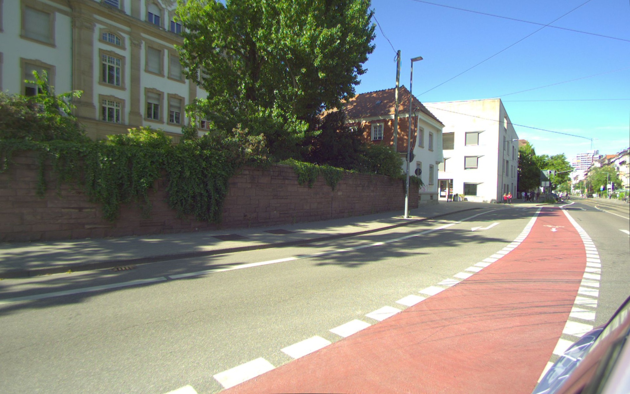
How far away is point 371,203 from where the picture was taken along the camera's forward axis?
64.3 feet

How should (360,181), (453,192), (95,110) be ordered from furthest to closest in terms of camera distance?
1. (453,192)
2. (95,110)
3. (360,181)

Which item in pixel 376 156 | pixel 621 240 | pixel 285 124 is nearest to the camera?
pixel 621 240

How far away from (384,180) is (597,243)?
1189 cm

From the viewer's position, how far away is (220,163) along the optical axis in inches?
428

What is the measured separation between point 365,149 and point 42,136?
634 inches

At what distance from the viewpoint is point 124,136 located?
36.4 ft

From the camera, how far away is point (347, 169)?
17.1 metres

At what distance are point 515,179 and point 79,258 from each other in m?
68.0

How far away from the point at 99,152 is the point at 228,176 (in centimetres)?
372

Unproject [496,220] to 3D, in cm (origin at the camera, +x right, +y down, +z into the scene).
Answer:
(1002, 141, 1759)

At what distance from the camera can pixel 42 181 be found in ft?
27.1

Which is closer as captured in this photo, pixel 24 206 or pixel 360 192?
pixel 24 206

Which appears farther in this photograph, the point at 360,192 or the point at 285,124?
the point at 360,192

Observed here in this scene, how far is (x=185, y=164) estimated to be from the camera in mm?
10212

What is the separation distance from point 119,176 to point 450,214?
19434mm

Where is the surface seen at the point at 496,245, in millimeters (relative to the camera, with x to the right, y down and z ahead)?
(5560, 1501, 9726)

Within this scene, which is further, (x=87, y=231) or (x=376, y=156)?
(x=376, y=156)

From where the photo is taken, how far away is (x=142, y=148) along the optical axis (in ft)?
31.6

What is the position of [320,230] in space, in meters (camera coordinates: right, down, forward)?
(0.34, 1.32, 12.01)

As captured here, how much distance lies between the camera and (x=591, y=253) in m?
8.47

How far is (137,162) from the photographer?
31.1 ft

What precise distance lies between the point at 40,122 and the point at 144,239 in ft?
13.4
